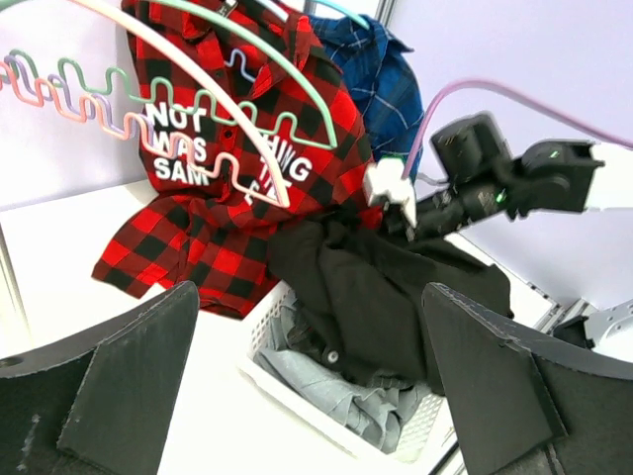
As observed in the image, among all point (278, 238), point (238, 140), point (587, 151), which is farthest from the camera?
point (238, 140)

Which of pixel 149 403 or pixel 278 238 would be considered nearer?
pixel 149 403

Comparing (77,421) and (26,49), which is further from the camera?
(26,49)

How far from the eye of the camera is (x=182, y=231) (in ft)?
2.210

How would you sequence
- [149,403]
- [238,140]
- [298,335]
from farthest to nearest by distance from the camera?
[238,140] > [298,335] > [149,403]

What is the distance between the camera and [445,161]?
43.5 cm

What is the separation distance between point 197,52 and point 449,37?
1.918 ft

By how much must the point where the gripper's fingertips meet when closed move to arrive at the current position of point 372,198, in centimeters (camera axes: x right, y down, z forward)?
(6.3, -6.7, 28.2)

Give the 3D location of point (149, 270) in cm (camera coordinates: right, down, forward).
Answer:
(-27.4, 4.8, 62.6)

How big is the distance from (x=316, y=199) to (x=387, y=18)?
0.628m

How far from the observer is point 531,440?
76 mm

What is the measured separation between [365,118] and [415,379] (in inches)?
14.89

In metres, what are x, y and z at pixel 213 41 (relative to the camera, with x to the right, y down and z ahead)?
(-0.146, -0.280, 0.535)

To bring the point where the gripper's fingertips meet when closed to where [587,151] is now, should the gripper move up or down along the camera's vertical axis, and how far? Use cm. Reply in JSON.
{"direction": "up", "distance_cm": 11.0}

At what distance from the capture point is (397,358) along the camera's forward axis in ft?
1.410

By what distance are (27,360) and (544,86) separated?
0.899m

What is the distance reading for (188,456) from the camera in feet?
1.464

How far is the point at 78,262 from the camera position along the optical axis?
613 millimetres

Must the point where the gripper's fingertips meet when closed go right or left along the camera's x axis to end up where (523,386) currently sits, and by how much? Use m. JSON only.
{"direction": "right", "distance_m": 0.044}

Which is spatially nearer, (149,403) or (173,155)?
(149,403)

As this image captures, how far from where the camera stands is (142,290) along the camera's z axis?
599 mm

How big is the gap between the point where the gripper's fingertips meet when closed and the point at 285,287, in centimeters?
39.7

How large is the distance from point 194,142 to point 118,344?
59.1 cm

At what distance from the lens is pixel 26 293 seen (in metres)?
0.552

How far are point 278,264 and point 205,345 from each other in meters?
0.167

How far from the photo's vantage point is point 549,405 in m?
0.070

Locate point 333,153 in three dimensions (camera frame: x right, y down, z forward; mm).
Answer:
(22, -122, 542)
